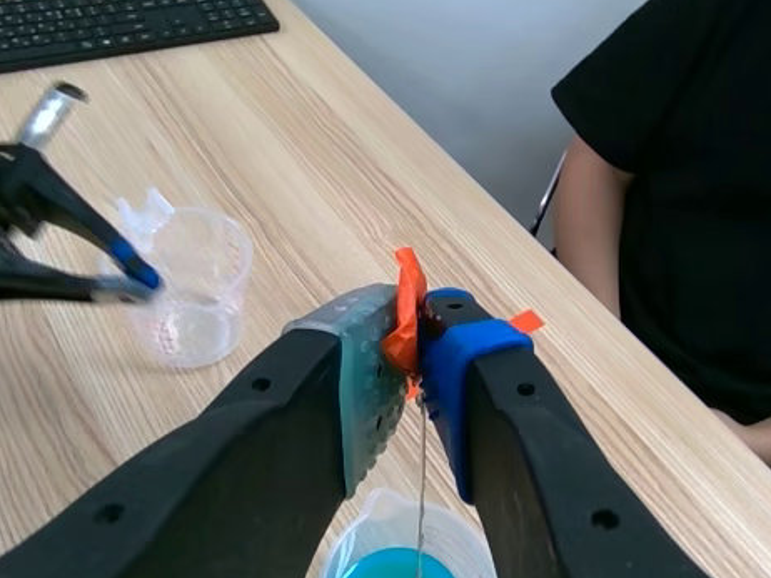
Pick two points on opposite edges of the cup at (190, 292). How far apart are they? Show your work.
Actual size ~ 11.5 cm
Endpoints: (183, 208), (197, 366)
Size in pixels = sqrt((197 - 183)**2 + (366 - 208)**2) = 159 px
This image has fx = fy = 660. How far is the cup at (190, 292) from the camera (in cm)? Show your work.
Distance = focal length * actual size / size in pixels = 660 * 11.5 / 159 = 47.7 cm
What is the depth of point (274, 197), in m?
0.601
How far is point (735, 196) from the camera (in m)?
0.651
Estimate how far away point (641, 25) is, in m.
0.669
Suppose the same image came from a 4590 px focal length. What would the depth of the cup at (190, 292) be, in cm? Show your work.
Distance = focal length * actual size / size in pixels = 4590 * 11.5 / 159 = 332.0 cm
